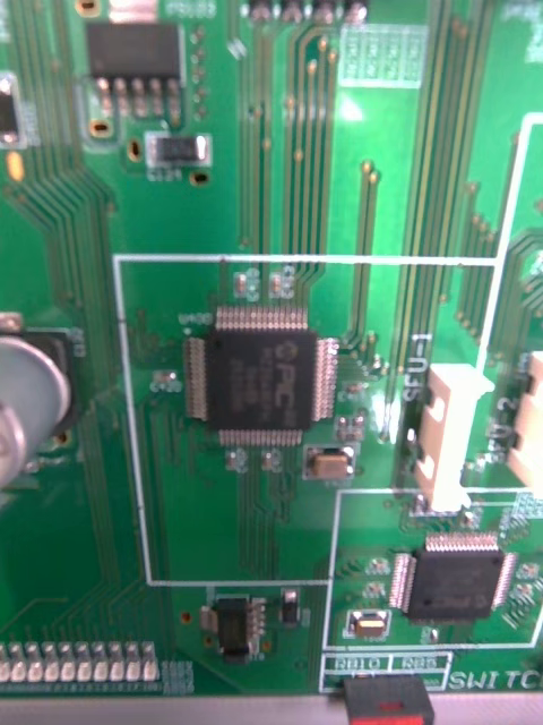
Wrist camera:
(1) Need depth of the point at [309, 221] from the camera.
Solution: The depth is 36mm.
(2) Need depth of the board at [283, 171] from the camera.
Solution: The depth is 35mm.
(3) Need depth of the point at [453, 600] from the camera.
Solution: The depth is 51mm.
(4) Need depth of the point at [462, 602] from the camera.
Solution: The depth is 51mm.
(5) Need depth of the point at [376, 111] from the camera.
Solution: The depth is 33mm.
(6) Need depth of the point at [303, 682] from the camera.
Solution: The depth is 57mm.
